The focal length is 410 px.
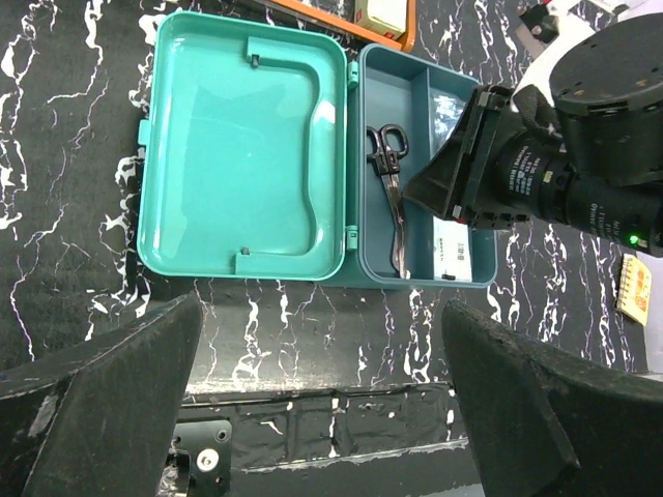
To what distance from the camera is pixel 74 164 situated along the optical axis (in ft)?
1.17

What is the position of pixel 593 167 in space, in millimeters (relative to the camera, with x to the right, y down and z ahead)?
(130, -41, 195)

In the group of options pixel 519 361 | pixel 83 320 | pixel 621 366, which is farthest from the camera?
pixel 621 366

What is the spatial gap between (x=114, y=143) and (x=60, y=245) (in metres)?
0.10

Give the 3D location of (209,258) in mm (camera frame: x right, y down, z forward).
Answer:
(-91, 6, 323)

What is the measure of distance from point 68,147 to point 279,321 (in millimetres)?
252

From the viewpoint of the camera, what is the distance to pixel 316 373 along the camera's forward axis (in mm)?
433

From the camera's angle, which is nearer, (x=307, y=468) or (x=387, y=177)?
(x=387, y=177)

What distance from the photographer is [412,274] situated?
37.8cm

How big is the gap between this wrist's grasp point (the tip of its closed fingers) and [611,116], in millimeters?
146

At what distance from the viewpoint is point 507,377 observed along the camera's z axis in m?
0.09

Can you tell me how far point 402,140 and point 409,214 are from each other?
2.85 inches

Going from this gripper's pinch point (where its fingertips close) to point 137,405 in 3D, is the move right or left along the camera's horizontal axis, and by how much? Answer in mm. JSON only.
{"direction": "left", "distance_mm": 44}

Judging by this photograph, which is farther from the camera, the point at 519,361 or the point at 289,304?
the point at 289,304

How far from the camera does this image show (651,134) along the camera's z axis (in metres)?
0.17

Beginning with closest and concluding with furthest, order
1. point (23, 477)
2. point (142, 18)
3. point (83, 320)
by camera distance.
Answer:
point (23, 477) → point (83, 320) → point (142, 18)

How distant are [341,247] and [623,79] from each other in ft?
0.68

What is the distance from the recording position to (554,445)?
0.244 ft

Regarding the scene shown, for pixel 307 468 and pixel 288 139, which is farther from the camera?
pixel 307 468

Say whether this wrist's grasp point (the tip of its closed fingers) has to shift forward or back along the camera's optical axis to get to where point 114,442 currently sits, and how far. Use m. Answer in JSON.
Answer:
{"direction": "back", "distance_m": 0.061}

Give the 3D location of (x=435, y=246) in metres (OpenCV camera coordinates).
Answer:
(0.106, -0.004, 0.387)

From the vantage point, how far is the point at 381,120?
38.4 cm

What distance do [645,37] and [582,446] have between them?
0.597 feet

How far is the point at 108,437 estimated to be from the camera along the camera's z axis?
8.6cm

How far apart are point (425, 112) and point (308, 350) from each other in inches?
10.60

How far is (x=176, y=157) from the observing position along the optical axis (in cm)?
32.5

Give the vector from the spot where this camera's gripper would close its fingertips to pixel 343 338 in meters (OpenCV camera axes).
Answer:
(0.023, 0.078, 0.303)
